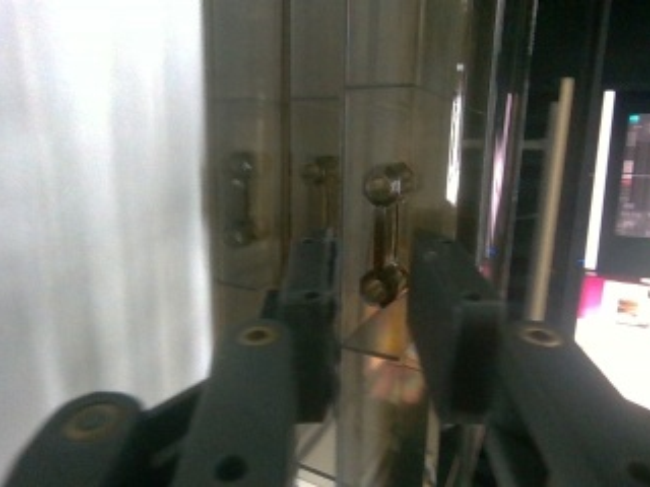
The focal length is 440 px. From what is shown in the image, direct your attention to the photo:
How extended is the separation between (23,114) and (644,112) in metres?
1.682

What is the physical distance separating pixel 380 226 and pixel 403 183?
1.1 cm

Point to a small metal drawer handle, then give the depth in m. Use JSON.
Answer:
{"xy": [384, 234], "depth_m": 0.103}

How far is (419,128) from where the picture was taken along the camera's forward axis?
0.321 feet

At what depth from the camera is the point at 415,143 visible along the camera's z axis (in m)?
0.098

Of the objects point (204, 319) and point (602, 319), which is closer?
point (204, 319)

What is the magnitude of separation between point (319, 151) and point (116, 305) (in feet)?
0.271

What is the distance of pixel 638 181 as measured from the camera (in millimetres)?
1413

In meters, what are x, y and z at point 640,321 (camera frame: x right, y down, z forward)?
(1.153, 0.285, 1.589)

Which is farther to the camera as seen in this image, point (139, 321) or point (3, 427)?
point (139, 321)

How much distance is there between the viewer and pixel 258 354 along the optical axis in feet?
0.219

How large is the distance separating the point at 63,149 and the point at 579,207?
3.731 ft

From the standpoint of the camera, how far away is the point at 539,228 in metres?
1.158

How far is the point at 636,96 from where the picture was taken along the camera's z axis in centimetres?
135.1

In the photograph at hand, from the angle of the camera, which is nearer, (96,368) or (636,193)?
(96,368)

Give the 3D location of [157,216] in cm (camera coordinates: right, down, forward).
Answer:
(-5.8, -1.0, 15.4)

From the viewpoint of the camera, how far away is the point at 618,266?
1.531m

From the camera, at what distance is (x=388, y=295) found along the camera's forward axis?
10.4 centimetres
